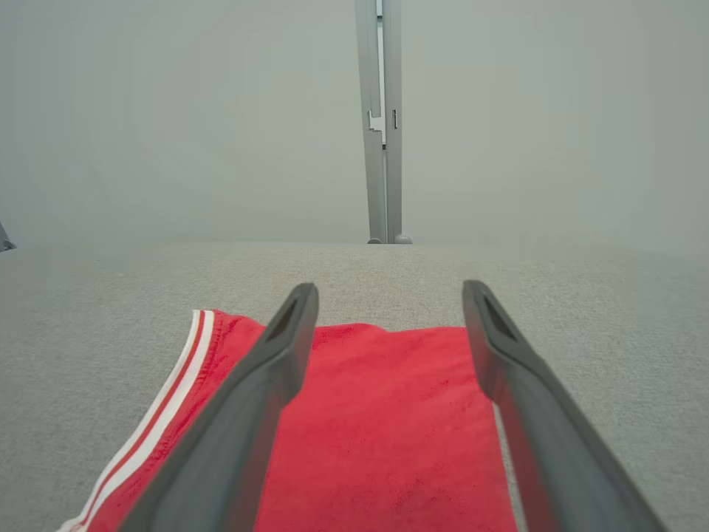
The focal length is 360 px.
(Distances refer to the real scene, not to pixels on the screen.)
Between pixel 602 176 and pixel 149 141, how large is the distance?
929 mm

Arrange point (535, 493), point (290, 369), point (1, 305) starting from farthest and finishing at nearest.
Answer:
1. point (1, 305)
2. point (290, 369)
3. point (535, 493)

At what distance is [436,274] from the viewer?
0.396 m

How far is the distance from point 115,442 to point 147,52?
74.5 centimetres

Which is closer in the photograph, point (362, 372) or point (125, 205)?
point (362, 372)

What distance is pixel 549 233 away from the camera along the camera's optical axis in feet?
2.431

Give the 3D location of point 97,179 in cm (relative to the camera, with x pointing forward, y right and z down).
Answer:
(85.6, -58.8, -19.8)

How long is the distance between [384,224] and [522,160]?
30.7 centimetres

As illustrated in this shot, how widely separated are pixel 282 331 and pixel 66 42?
956 mm

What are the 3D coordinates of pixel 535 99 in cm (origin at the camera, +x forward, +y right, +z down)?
(63.2, 32.7, -30.1)

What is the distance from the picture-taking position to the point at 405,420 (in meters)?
0.221

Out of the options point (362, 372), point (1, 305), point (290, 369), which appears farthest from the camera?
point (1, 305)

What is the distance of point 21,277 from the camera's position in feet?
1.523

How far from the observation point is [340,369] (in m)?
0.262

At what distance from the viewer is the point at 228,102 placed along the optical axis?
28.63 inches

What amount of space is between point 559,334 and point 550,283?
8.8cm

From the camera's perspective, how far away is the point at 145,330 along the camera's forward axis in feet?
1.106

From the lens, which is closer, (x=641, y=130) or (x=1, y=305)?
(x=1, y=305)

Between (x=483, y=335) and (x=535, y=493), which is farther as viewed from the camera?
(x=483, y=335)

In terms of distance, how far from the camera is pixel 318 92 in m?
0.691

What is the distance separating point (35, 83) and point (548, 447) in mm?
1081

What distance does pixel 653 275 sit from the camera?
378 mm

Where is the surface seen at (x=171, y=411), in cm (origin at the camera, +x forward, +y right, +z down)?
(24.5, -12.0, 9.6)
